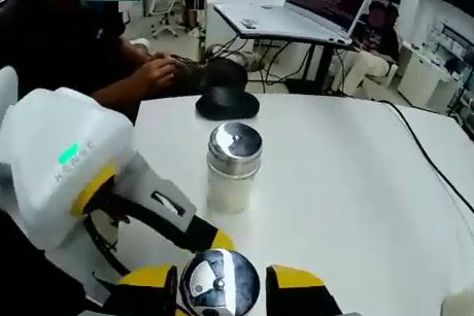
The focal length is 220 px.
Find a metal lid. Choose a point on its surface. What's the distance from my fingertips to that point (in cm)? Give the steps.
Where the fingertips would meet: pixel (239, 257), depth: about 12.8 cm
Metal lid: pixel (236, 144), depth: about 17.2 cm
Ahead = object depth - fingertip depth = 17.2 - 12.8 = 4.4 cm
Right of the fingertips: about 0.1 cm
Down from the fingertips: about -7.5 cm
Straight-line distance = sqrt(ahead^2 + right^2 + down^2) = sqrt(4.4^2 + 0.1^2 + (-7.5)^2) = 8.7 cm
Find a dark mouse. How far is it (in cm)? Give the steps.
Pixel: (222, 103)
Edge pixels: (196, 103), (259, 103)
Apparent span = 259 - 196 = 63 px
Real span: about 10.2 cm
Distance = focal length * real span / apparent span = 220 * 10.2 / 63 = 35.6 cm
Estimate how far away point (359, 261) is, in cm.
19.0
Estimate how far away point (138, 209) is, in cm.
13.3
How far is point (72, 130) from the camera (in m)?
0.062
